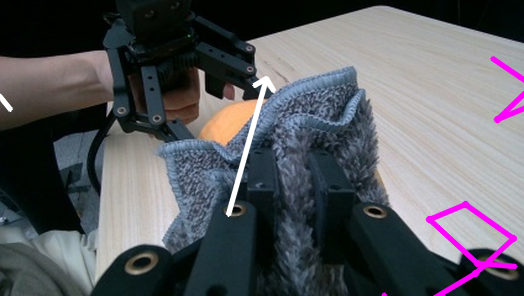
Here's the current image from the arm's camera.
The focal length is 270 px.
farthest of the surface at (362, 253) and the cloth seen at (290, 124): cloth seen at (290, 124)
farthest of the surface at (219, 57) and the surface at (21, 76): surface at (21, 76)
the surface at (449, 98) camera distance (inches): 13
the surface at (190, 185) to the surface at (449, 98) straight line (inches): 14
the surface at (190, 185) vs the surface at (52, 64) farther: surface at (52, 64)
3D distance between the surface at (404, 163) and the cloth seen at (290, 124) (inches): 8
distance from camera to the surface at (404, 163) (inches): 10
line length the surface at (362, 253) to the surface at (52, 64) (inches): 13
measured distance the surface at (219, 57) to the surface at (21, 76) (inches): 8
